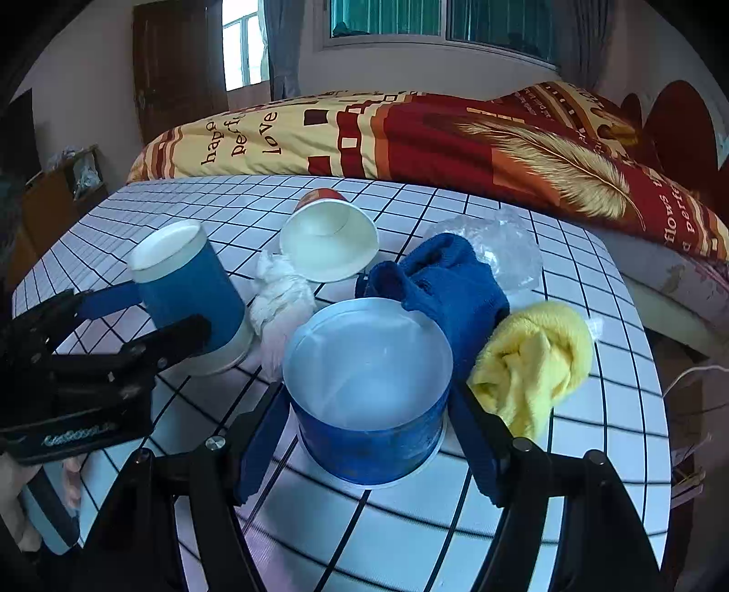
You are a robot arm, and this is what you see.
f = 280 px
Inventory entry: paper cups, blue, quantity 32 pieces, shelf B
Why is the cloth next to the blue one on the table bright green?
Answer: The cloth next to the blue one is actually yellow, not green.
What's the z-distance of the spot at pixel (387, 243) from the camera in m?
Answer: The spot at pixel (387, 243) has a depth from the camera of 0.261 m.
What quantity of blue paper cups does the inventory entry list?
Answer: 32 pieces
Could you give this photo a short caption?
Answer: Grippers, cups and cloths on a table
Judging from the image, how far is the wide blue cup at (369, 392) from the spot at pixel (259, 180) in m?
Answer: The wide blue cup at (369, 392) and the spot at pixel (259, 180) sit about 0.443 m from each other.
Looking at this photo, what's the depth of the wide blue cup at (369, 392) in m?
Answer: The estimated depth of the wide blue cup at (369, 392) from the camera is 0.100 m.
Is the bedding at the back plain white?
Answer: No, it's patterned.
